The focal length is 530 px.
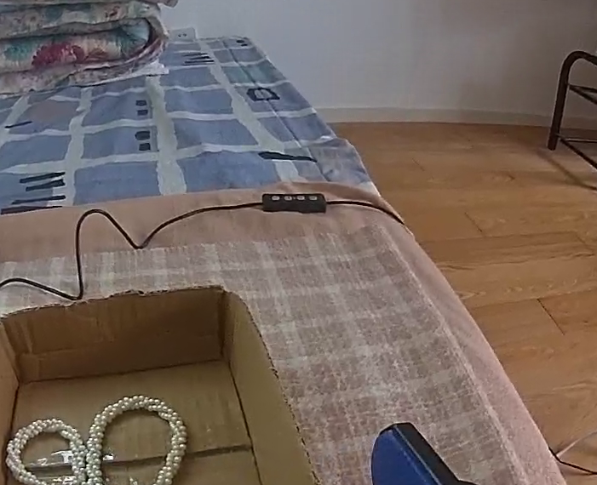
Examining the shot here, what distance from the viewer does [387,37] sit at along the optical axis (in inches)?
65.45

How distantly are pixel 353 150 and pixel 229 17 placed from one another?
0.975 metres

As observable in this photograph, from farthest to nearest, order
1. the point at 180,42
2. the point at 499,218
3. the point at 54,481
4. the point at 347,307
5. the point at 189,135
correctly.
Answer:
the point at 180,42, the point at 499,218, the point at 189,135, the point at 347,307, the point at 54,481

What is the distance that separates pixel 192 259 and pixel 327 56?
52.62 inches

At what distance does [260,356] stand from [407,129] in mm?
1588

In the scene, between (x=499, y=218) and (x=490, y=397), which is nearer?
(x=490, y=397)

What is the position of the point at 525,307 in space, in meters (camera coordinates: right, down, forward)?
(0.477, 0.123, 1.008)

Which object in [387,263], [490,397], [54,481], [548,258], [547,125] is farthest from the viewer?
[547,125]

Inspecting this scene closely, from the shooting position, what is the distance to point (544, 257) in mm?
1172

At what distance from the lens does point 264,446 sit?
292 millimetres

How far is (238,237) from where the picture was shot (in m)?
0.518

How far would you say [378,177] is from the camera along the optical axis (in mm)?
1450

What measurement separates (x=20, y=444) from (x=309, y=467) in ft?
0.595

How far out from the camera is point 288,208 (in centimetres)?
56.9

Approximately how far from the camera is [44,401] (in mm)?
317

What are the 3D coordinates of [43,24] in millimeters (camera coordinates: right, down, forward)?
(-507, -472, 939)

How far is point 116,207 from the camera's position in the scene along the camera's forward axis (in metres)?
0.558

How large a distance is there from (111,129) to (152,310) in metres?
0.568

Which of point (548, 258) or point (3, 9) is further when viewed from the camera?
point (548, 258)

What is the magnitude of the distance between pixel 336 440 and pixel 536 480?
14.1cm

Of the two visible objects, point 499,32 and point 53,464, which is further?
point 499,32

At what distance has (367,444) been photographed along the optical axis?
32.1 cm

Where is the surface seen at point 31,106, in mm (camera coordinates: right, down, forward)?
(-520, -282, 928)
